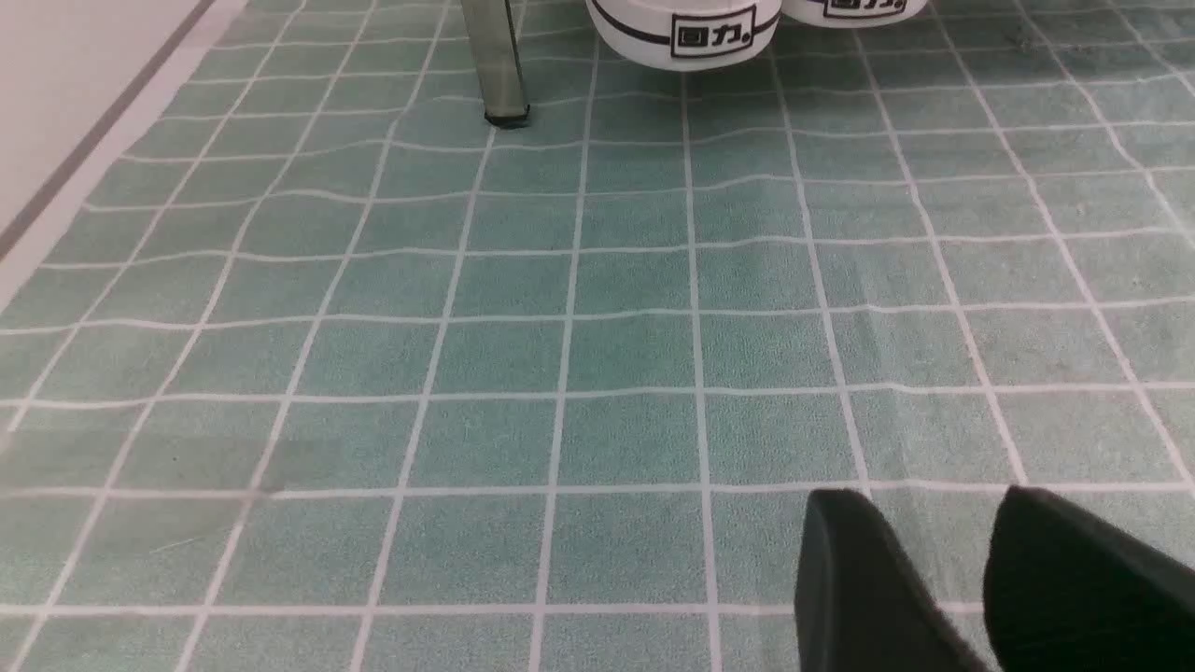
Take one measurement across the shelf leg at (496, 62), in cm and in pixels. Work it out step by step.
Real size ≈ 2.2 cm
Edges: (475, 66), (519, 58)
Apparent size = sqrt((519 - 475)^2 + (66 - 58)^2) = 45 px
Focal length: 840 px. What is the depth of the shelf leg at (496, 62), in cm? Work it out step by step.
Distance = focal length * real size / apparent size = 840 * 2.2 / 45 = 41.1 cm
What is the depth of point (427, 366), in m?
0.303
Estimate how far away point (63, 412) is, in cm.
29.9
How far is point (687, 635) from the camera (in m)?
0.226
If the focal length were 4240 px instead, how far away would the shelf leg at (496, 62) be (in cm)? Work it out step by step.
Distance = focal length * real size / apparent size = 4240 * 2.2 / 45 = 207.3 cm
